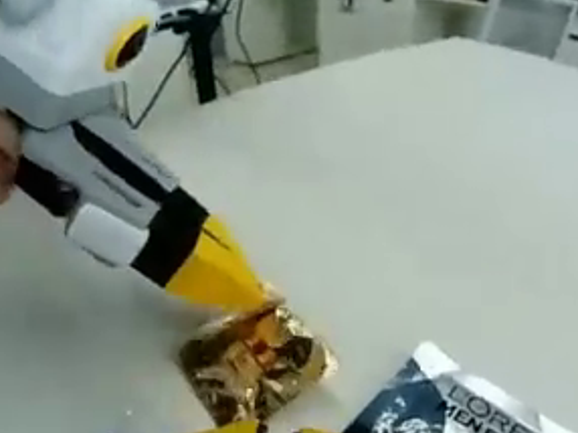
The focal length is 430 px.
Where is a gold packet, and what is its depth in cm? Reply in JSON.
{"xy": [247, 363], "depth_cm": 18.2}
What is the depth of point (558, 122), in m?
0.46
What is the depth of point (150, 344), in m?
0.22
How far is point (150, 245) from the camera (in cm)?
17.3
